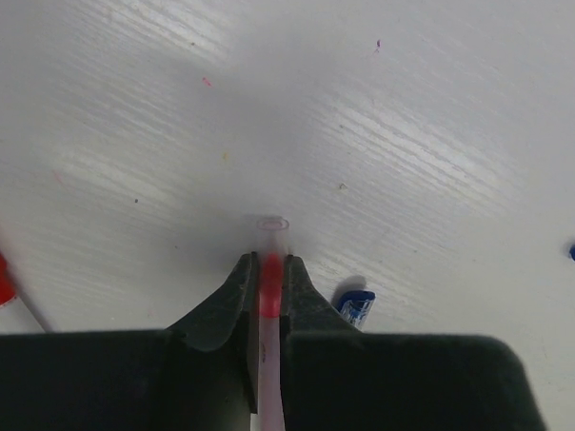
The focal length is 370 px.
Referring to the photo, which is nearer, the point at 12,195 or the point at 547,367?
the point at 12,195

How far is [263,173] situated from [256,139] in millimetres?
13

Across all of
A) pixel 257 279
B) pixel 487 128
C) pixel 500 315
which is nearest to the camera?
pixel 257 279

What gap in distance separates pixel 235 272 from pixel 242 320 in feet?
0.123

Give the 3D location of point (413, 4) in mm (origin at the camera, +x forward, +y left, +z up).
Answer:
(126, -43, 71)

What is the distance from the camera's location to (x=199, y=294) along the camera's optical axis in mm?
152

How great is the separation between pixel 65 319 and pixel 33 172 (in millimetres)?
60

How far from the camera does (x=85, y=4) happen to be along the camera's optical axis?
0.115 metres

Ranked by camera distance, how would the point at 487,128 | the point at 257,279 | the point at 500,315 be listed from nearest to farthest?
the point at 257,279 → the point at 487,128 → the point at 500,315

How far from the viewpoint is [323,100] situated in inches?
5.23

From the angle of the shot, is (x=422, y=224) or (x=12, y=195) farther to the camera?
(x=422, y=224)

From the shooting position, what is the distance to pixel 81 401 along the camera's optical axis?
0.030 meters

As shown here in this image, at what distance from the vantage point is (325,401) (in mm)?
30

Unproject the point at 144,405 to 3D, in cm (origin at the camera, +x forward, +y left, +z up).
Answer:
(3.5, 1.4, -1.8)

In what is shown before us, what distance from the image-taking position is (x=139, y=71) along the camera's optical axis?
12.3cm

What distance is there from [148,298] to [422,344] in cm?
13.7

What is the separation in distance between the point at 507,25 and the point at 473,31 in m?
0.013

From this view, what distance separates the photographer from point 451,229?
0.156 m

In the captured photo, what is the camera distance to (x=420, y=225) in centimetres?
15.4

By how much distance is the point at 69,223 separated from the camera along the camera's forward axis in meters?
0.136

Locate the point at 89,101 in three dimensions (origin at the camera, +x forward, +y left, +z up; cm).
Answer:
(12.4, 6.6, 3.8)

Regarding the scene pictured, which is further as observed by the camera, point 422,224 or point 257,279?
point 422,224

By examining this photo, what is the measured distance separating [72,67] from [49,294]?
86 millimetres
